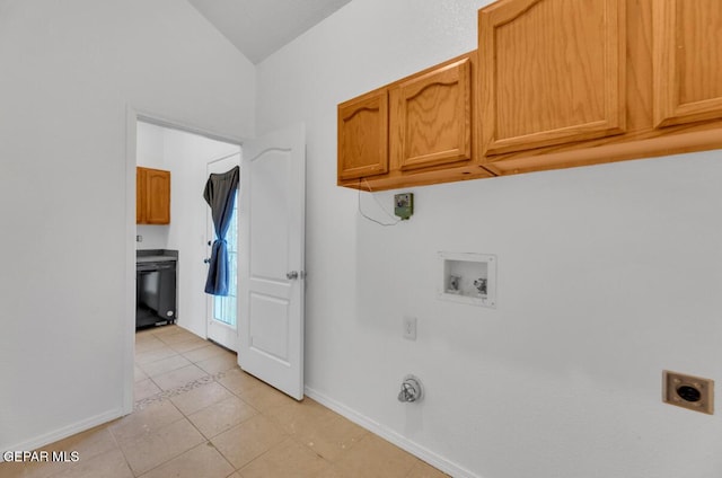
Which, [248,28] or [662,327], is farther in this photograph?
[248,28]

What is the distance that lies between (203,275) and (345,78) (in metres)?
2.83

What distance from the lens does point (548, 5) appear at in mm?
1009

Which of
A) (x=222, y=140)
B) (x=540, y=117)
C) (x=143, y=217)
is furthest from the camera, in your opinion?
(x=143, y=217)

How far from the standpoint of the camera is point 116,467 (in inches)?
63.7

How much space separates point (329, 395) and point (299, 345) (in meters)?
0.42

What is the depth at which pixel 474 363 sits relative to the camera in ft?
4.98

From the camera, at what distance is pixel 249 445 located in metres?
1.78

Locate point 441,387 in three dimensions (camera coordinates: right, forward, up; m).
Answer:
(0.44, 1.63, -0.80)

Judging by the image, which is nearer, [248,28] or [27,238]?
[27,238]

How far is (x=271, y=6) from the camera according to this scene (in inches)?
87.7

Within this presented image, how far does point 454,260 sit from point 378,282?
0.51 meters

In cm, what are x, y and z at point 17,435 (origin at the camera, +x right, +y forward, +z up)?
(-197, 173, -113)

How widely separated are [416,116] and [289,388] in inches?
82.0

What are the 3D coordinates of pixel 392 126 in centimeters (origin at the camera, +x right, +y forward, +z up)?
(15, 149, 56)

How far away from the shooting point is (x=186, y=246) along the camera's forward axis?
12.9ft

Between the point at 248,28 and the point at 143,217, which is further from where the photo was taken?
the point at 143,217

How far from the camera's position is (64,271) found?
1.91 m

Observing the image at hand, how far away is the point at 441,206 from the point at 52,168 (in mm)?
2365

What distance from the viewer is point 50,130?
1851 millimetres

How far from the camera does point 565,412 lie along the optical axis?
128 cm

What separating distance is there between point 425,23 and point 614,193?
1305 millimetres

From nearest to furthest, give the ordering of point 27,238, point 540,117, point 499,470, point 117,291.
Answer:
point 540,117
point 499,470
point 27,238
point 117,291
